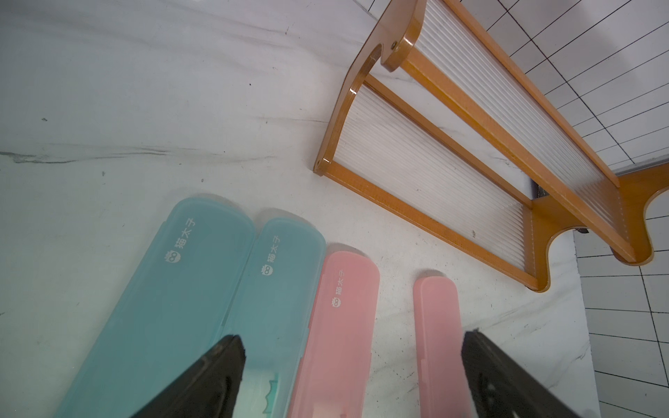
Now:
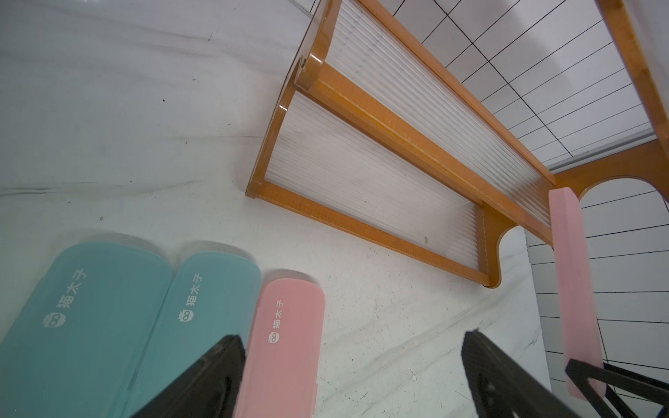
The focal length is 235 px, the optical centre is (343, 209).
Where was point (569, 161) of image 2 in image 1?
[630, 168]
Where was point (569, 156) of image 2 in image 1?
[630, 163]
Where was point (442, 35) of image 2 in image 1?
[502, 30]
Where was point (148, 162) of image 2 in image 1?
[237, 136]
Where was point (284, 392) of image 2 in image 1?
[343, 354]
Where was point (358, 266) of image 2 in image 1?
[408, 252]
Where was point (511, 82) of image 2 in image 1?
[570, 80]
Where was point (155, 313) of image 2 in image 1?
[242, 264]
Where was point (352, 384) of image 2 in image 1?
[401, 361]
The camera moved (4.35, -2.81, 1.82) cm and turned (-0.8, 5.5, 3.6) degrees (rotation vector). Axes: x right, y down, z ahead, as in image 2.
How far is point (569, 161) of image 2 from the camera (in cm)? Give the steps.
Match in image 1: (630, 168)
Lens distortion: small
Without the rotation = (630, 168) rotated by (0.8, -5.5, -3.6) degrees = (577, 153)
Parallax in x = 577 − 569 = 8 px, too small to triangulate
Estimated depth ≈ 68.2 cm
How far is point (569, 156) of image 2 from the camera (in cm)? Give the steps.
Match in image 1: (630, 163)
Lens distortion: small
Without the rotation = (630, 163) rotated by (0.8, -5.5, -3.6) degrees = (577, 149)
Parallax in x = 577 − 569 = 8 px, too small to triangulate
Estimated depth ≈ 68.0 cm
